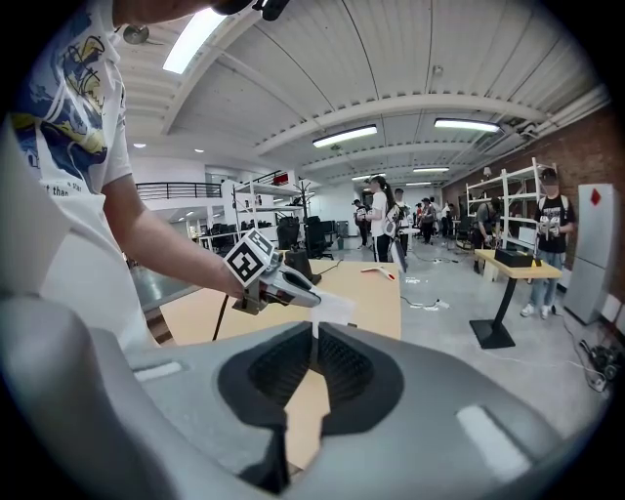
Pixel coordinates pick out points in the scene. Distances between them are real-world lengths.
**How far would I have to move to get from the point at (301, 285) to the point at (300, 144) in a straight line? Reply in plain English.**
The segment joining the point at (301, 285) and the point at (300, 144) has a length of 3.65 m.

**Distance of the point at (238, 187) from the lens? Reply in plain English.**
The point at (238, 187) has a depth from the camera of 2.49 m.

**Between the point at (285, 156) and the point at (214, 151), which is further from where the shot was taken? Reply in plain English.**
Between the point at (285, 156) and the point at (214, 151), the one that lies farther from the camera is the point at (285, 156).

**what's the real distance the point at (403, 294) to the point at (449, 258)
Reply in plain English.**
The vector from the point at (403, 294) to the point at (449, 258) has a length of 2.20 m.

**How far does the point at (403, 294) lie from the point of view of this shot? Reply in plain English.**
Seen from the camera, the point at (403, 294) lies at a depth of 1.83 m.

